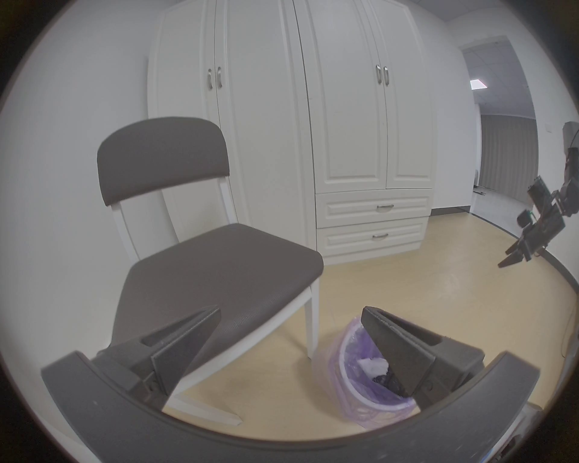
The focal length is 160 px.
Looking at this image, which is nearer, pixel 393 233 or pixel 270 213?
pixel 270 213

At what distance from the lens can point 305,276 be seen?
0.24 meters

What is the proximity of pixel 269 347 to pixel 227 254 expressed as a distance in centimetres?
43.8

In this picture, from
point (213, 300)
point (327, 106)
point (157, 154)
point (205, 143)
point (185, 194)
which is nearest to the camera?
point (213, 300)

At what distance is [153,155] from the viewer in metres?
0.31

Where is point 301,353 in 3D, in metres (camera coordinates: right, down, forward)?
(0.046, 0.438, 0.478)

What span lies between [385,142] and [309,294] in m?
0.81

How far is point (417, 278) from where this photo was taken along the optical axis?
0.71 metres

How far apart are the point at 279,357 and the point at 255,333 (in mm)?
390

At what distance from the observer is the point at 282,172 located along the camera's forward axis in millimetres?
693

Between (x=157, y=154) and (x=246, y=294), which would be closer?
(x=246, y=294)

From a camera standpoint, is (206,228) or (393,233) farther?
(393,233)

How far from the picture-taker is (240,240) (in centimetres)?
37.5

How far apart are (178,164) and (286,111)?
49.7 centimetres

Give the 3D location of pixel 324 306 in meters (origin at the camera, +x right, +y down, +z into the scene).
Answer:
(0.161, 0.343, 0.670)

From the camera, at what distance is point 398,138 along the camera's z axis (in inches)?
24.86

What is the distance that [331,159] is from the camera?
0.68m

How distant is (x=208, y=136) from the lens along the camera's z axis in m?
0.40

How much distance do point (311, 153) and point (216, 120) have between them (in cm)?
45.6

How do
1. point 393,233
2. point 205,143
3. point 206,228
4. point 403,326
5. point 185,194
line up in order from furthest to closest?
point 393,233 > point 206,228 > point 185,194 > point 205,143 > point 403,326

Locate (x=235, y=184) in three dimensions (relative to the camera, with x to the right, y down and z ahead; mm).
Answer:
(-255, -227, 703)

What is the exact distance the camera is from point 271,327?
240 mm

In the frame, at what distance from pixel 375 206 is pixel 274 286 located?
77.3 centimetres
